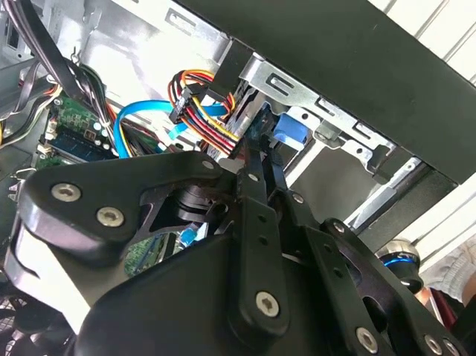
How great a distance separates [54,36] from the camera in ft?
0.722

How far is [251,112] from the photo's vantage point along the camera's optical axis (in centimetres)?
15.9

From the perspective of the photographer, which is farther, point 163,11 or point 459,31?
point 459,31

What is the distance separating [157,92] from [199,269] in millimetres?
264

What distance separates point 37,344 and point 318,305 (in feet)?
1.212

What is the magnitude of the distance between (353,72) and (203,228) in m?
0.085

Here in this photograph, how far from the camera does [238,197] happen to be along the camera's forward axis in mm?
101

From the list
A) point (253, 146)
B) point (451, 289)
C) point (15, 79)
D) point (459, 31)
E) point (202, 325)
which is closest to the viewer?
point (202, 325)

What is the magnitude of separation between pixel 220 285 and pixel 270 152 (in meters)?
0.095

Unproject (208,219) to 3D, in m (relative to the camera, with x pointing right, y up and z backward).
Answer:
(-0.010, -0.016, -0.109)

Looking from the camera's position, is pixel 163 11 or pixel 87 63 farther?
pixel 87 63

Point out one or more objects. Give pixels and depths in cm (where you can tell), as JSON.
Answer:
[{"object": "blue carrier", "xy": [290, 130], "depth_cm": 14.9}, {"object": "coloured wires", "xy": [209, 129]}]

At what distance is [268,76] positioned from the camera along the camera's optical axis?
0.124 m

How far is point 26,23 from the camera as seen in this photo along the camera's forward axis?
0.498 feet

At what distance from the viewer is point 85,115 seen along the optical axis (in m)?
0.299

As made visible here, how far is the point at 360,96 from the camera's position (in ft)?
0.404

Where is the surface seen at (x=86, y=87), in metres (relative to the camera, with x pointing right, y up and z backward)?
(-0.112, 0.067, -0.219)

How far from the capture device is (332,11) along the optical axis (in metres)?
0.107
